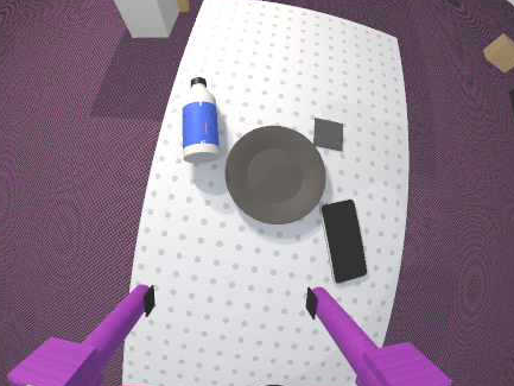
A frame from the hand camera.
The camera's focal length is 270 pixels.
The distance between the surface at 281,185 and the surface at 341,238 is 5.7 inches.
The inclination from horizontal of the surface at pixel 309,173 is 25 degrees.
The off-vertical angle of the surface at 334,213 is 90 degrees.
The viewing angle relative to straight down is 11 degrees.
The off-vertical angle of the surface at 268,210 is 64 degrees.
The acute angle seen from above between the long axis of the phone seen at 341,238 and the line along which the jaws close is 78 degrees.
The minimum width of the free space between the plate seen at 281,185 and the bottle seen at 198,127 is 0.5 inches.
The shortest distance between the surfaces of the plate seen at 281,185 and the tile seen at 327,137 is 0.8 inches.
